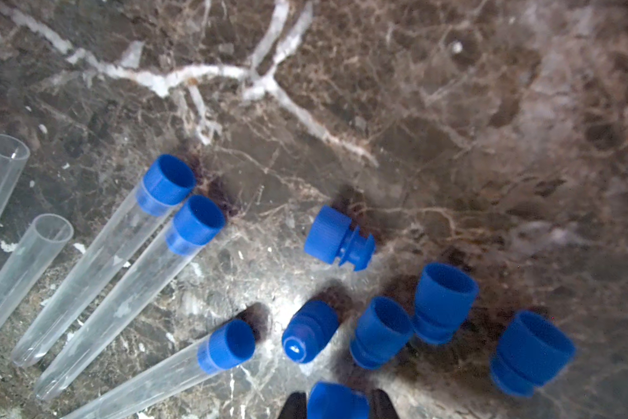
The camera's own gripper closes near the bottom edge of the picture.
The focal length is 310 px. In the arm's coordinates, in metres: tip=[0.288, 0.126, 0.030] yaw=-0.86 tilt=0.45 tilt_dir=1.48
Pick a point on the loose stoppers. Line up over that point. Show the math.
Loose stoppers: at (379, 331)
Where the gripper would land: (344, 384)
Gap right in the image ≈ 0.013 m
Gap up in the image ≈ 0.023 m
Image right, in the arm's axes = (cos(yaw), sin(yaw)) = (cos(-0.86), sin(-0.86)) = (0.652, -0.758)
Image up, in the arm's axes = (-sin(yaw), cos(yaw)) = (0.758, 0.652)
Move = gap right × image right + gap up × image up = 0.013 × (0.652, -0.758) + 0.023 × (0.758, 0.652) = (0.026, 0.005) m
New position = tip + move = (0.288, 0.126) + (0.026, 0.005) = (0.314, 0.131) m
Distance to move = √(0.026² + 0.005²) = 0.026 m
Lined up before moving (within 0.02 m)? 0.026 ≥ 0.02, so no
